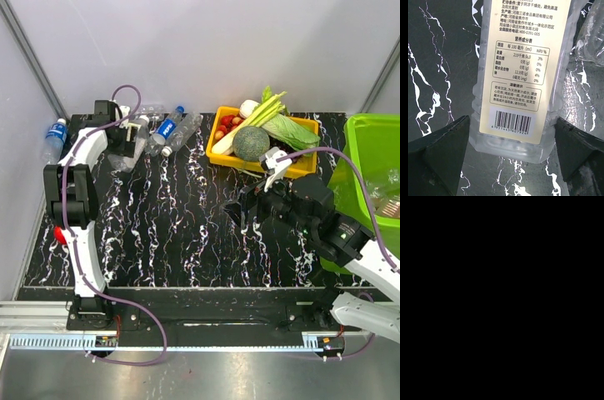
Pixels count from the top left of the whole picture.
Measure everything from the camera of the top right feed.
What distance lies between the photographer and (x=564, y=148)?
0.361 feet

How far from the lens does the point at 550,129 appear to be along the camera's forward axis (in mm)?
124

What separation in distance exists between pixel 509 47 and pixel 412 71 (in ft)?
0.529

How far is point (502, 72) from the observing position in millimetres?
121

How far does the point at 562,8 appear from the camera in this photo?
104 millimetres

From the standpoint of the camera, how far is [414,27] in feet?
0.655

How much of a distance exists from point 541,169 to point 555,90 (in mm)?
156

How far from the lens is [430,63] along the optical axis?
0.209 m

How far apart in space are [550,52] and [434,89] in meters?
0.167

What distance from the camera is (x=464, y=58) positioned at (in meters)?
0.201

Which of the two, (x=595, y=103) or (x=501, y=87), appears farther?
(x=595, y=103)

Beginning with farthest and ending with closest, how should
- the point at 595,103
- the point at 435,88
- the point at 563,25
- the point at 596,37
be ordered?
the point at 435,88, the point at 595,103, the point at 596,37, the point at 563,25

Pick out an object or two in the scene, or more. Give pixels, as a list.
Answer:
- clear bottle [517, 61]

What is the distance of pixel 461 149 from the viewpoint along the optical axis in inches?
4.67

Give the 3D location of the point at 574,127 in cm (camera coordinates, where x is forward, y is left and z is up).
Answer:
(11.0, -4.9, -2.1)

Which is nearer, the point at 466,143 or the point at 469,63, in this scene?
the point at 466,143

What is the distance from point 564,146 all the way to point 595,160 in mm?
43

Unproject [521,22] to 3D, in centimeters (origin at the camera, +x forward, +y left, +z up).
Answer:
(10.9, -1.1, 5.2)
